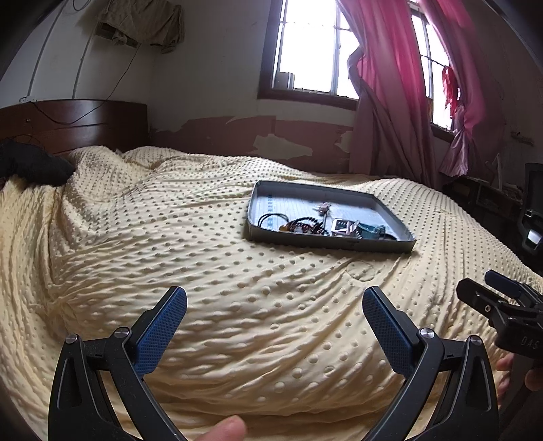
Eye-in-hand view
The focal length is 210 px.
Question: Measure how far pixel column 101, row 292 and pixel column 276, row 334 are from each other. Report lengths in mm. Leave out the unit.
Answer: 210

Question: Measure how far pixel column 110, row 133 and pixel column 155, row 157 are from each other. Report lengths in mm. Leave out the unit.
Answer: 560

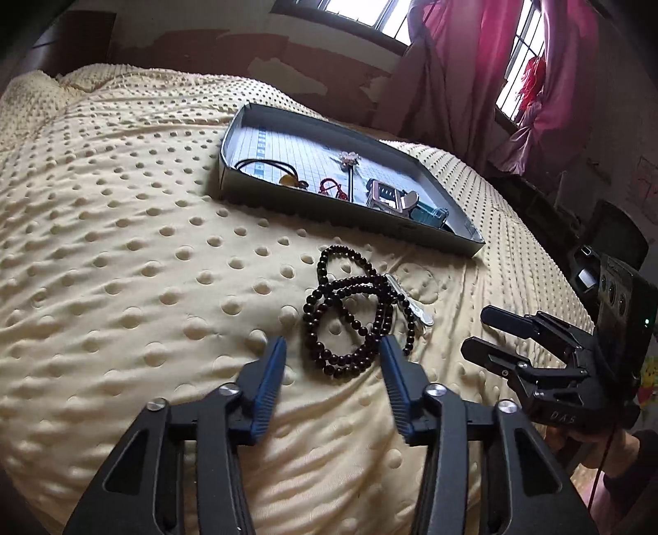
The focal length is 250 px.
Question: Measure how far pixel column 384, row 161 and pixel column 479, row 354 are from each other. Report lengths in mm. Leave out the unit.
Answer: 388

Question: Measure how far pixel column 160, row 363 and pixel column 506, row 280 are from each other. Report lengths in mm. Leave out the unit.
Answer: 388

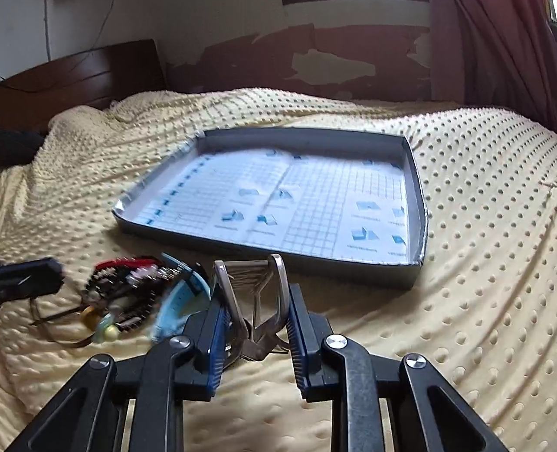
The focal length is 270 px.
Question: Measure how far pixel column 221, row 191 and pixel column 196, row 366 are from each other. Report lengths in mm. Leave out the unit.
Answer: 288

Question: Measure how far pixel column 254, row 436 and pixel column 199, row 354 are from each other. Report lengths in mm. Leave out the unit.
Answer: 91

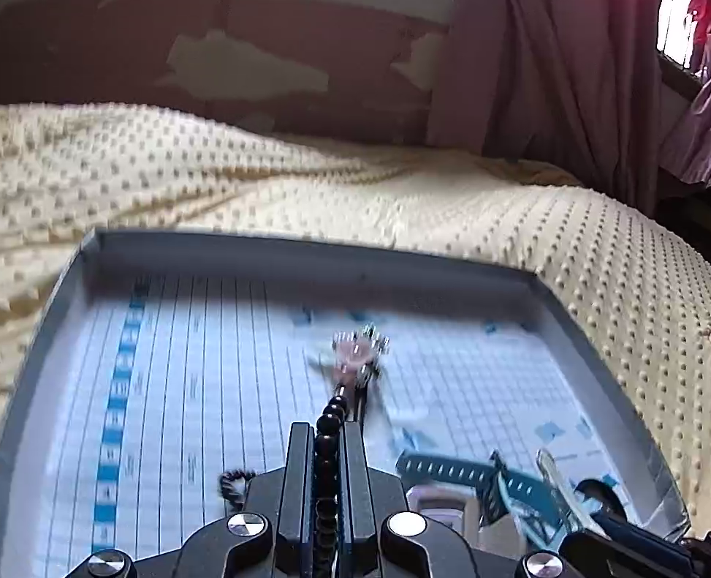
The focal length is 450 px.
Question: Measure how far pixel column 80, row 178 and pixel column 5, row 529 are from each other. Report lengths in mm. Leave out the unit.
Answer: 313

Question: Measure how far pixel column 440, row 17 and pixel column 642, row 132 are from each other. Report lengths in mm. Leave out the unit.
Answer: 550

